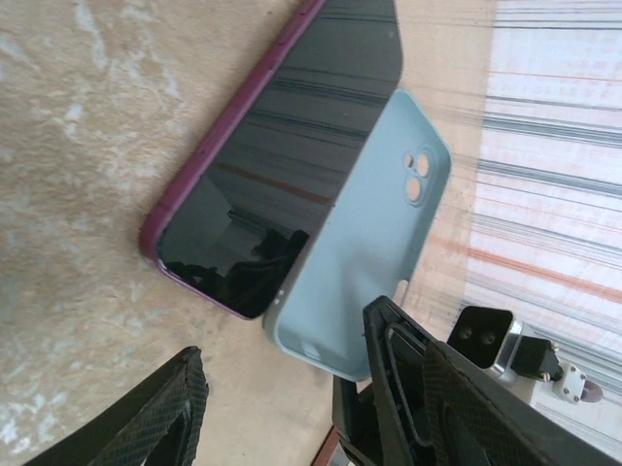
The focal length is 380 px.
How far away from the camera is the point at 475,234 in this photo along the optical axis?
69.9 cm

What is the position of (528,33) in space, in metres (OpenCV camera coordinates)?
(0.216, -0.193, 0.366)

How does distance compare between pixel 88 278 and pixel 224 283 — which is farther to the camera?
pixel 224 283

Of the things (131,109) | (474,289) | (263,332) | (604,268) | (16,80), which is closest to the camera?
(16,80)

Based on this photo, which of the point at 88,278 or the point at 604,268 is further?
the point at 604,268

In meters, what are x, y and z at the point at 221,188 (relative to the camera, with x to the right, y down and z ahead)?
(-0.026, -0.013, 0.115)

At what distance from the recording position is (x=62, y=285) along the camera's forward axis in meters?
0.091

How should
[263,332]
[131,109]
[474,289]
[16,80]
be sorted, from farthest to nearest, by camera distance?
[474,289] > [263,332] > [131,109] > [16,80]

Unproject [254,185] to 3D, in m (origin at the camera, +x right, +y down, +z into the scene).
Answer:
(-0.018, -0.015, 0.127)

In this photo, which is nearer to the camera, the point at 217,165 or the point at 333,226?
the point at 217,165

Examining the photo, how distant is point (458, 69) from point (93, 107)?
0.310 meters

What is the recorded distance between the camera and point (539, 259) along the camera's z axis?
66.3 centimetres

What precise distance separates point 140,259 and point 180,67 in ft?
0.176

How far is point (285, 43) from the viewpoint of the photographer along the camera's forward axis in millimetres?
121

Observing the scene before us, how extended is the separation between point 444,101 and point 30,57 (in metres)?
0.297

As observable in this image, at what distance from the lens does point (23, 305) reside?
0.277 ft

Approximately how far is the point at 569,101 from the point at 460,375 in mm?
445

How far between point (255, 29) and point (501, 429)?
0.120 meters

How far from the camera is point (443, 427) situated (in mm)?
86

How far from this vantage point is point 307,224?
165 millimetres

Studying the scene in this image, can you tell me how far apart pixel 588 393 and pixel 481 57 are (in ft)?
0.993

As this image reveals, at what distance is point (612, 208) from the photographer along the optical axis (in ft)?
1.612

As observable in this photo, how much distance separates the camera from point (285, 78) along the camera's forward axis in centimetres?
12.2
